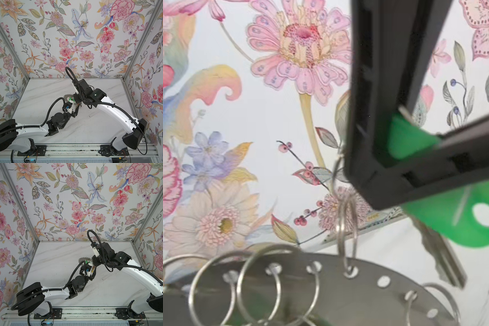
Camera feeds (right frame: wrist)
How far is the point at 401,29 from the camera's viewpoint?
7.9 centimetres

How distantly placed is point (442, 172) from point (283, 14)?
0.520 metres

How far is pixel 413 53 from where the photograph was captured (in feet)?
0.286

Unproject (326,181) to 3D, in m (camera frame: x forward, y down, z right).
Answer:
(0.636, 0.029, 0.008)

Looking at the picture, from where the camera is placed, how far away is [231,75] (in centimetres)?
56.2

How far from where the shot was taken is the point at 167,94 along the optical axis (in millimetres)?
552

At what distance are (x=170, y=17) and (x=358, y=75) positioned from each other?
1.652 ft

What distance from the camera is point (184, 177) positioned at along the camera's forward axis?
584 mm

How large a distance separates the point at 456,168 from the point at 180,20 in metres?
0.524

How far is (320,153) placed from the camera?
2.037 ft

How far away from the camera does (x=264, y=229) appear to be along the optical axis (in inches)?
24.86

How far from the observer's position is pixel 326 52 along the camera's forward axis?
1.912ft

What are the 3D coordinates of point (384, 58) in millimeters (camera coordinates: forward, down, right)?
(79, -20, 13)

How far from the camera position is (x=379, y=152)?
94 millimetres

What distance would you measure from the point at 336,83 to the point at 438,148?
1.739ft

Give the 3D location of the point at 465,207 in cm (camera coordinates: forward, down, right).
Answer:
(8.5, 1.0, 3.3)
